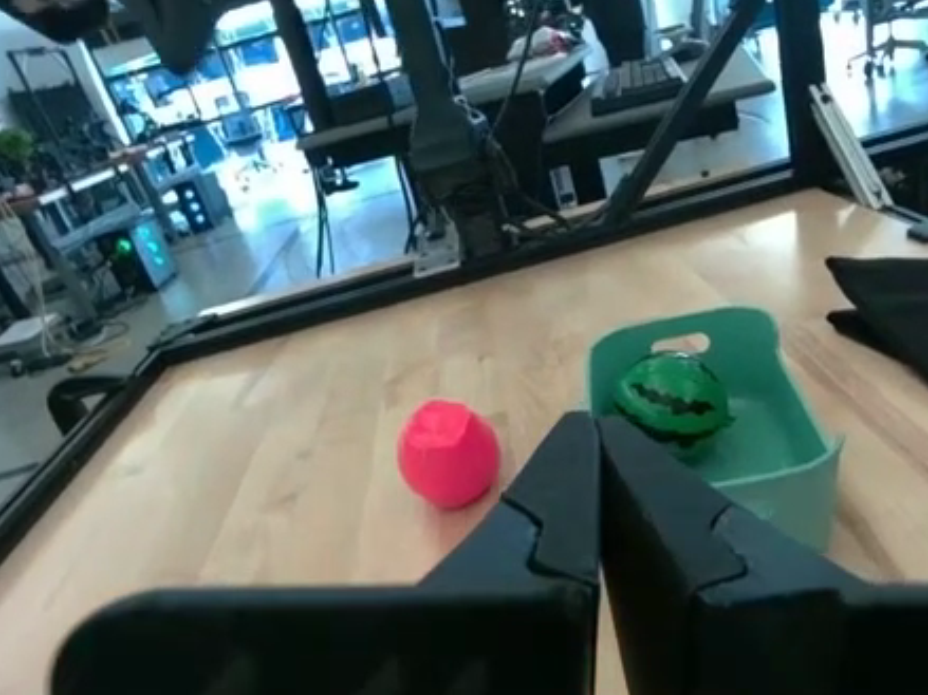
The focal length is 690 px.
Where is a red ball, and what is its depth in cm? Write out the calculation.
Pixel: (447, 455)
Endpoints: (421, 496), (479, 415)
Span in pixels = √((479 − 421)² + (496 − 415)²) = 100 px
Physical span ≈ 5.4 cm
Depth = focal length × physical span / span in pixels = 690 × 5.4 / 100 = 37.3 cm
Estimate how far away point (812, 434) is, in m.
0.31
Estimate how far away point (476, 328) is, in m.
0.62
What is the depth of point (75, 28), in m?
0.34
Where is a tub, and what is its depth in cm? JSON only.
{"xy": [724, 425], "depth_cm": 35.8}
